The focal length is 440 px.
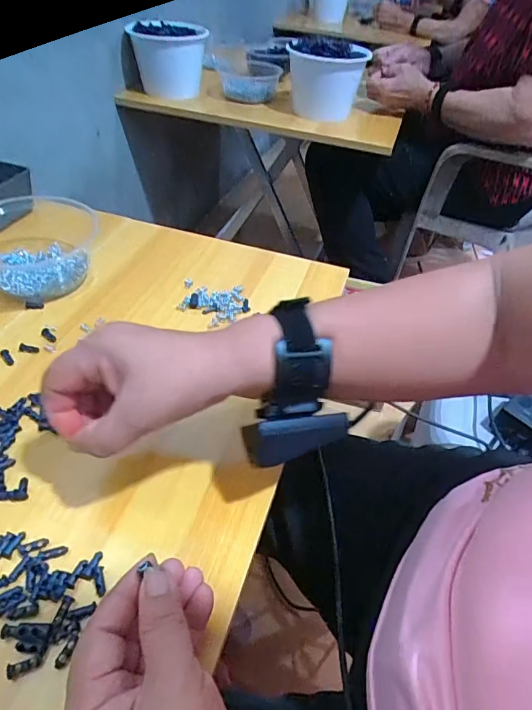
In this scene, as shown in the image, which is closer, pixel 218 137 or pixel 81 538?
pixel 81 538

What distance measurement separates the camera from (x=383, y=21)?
153.3 cm

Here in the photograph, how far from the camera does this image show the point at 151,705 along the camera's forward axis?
18.2cm

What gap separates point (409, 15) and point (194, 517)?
1809 millimetres

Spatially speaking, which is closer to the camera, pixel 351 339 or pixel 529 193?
pixel 351 339

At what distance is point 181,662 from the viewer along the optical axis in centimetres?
19.5

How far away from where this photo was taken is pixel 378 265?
1.365 metres

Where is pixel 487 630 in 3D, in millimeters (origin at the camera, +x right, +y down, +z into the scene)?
(104, 130, 208)

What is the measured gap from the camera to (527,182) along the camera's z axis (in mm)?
899

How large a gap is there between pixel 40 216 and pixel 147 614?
0.480 m

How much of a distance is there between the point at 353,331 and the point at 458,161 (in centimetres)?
80.8

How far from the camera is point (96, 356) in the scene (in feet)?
0.830

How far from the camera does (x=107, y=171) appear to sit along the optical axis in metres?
1.012

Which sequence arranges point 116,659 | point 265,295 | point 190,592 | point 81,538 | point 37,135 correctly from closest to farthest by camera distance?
point 116,659 < point 190,592 < point 81,538 < point 265,295 < point 37,135

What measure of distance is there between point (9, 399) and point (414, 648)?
34.0 centimetres

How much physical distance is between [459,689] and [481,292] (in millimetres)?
211

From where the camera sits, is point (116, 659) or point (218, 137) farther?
point (218, 137)

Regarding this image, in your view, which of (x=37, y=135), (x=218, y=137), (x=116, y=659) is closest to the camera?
(x=116, y=659)

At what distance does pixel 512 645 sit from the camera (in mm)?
193

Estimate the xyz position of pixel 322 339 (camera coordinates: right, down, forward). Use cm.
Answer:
(3.5, -0.9, 27.1)

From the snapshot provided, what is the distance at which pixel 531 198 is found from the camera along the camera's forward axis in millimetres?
946

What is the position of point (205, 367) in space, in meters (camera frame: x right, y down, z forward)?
(-0.035, 0.007, 0.260)

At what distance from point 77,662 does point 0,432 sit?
19.8 centimetres
